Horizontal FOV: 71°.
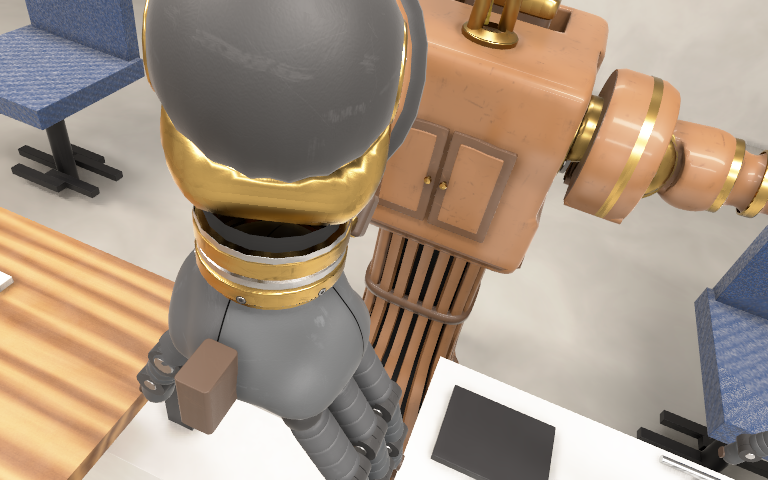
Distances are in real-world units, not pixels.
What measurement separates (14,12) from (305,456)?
3.430 m

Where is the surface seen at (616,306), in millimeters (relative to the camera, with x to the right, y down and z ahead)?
(963, 275, 2224)

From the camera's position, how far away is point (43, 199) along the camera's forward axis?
2115 mm

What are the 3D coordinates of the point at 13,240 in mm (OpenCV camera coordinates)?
(-683, 1, 990)

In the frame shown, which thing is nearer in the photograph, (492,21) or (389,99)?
(389,99)

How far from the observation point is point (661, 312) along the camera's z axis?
2244 millimetres

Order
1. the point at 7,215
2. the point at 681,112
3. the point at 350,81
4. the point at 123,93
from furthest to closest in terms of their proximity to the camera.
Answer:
the point at 681,112, the point at 123,93, the point at 7,215, the point at 350,81

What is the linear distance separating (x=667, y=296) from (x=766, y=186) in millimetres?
1847

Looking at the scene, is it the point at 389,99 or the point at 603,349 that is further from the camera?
the point at 603,349

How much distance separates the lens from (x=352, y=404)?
259 millimetres

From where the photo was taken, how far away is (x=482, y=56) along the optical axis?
0.682 m

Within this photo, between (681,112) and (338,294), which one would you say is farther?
(681,112)

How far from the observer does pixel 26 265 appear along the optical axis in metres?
0.954

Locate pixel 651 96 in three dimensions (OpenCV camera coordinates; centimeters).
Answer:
(32.9, -17.7, 66.1)

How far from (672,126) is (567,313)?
1.601 meters

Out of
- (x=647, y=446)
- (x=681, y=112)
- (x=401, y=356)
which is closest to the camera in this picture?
(x=647, y=446)

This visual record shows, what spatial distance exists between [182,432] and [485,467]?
67.0cm

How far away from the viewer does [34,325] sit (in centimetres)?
86.9

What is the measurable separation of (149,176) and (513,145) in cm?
200.9

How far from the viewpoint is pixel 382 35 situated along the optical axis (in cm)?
14.1

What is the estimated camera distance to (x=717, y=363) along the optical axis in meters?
1.368

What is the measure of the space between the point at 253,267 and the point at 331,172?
4.4cm

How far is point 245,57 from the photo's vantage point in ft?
0.421
